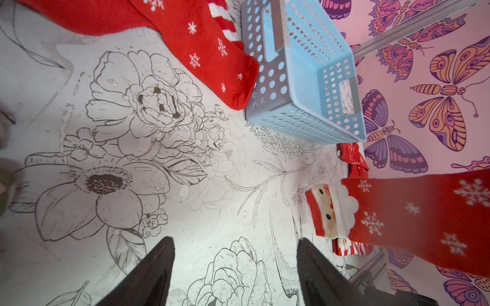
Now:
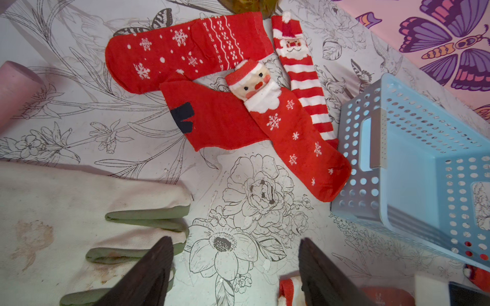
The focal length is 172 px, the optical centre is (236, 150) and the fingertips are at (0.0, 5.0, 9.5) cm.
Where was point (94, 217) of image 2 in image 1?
out of view
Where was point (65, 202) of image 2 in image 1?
out of view
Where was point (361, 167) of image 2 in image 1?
[267, 58]
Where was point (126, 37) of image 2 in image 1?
out of view
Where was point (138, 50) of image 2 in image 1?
out of view
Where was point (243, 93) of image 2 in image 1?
out of view
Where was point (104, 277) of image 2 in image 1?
out of view
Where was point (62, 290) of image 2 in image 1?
out of view
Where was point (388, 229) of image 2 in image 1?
[298, 107]
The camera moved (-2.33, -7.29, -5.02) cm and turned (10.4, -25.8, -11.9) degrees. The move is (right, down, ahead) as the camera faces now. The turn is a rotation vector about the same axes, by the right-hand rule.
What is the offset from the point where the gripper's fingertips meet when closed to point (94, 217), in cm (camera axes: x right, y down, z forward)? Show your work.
Same point in image 1: out of view, so can't triangulate
Depth ≈ 17.2 cm
Right of the camera ≈ -14.2 cm
Down from the camera ≈ 6.3 cm
Offset = (right, down, depth) - fingertips = (-14.2, 6.3, 17.2) - (0.0, 5.0, 9.5) = (-14.2, 1.3, 7.7) cm
Is that point where the fingertips would close? no
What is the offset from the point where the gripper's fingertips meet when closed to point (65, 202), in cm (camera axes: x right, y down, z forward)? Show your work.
Same point in image 1: out of view, so can't triangulate
Depth ≈ 16.7 cm
Right of the camera ≈ -16.6 cm
Down from the camera ≈ 4.8 cm
Offset = (right, down, depth) - fingertips = (-16.6, 4.8, 16.7) - (0.0, 5.0, 9.5) = (-16.6, -0.2, 7.2) cm
Is that point where the fingertips would close? no
